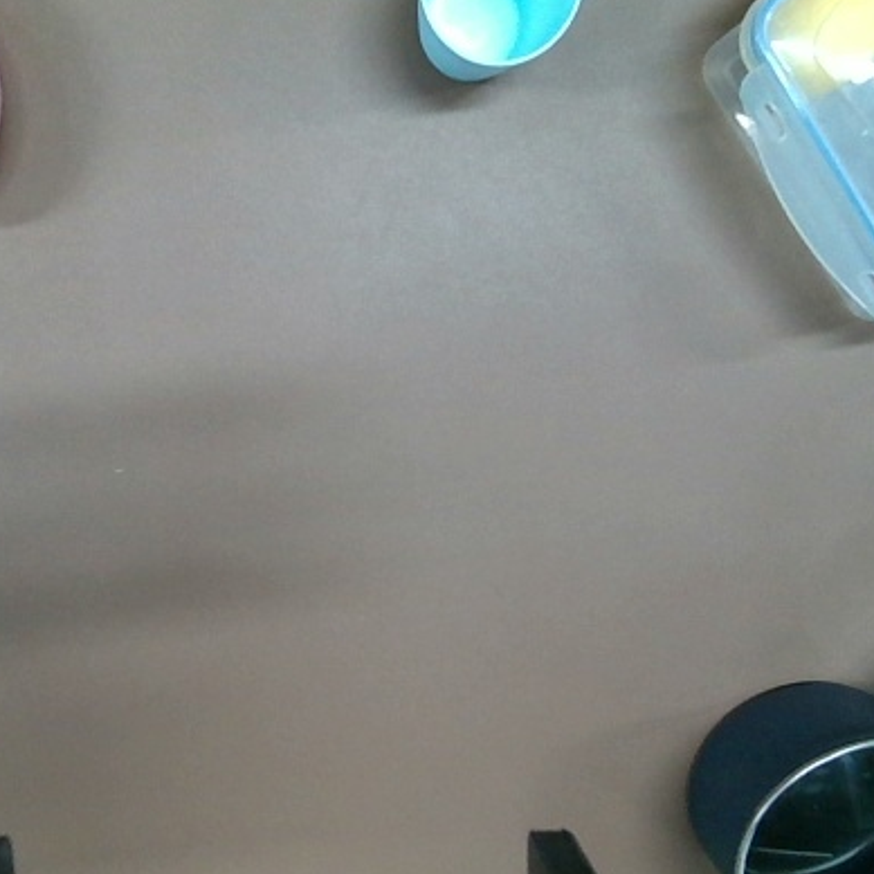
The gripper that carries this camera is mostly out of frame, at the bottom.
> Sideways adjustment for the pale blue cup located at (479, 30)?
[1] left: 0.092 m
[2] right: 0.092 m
[2] right: 0.092 m
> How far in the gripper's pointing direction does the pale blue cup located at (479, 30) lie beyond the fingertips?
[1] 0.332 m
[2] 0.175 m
[1] 0.332 m
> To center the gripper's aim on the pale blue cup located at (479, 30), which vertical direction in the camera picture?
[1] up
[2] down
[1] up
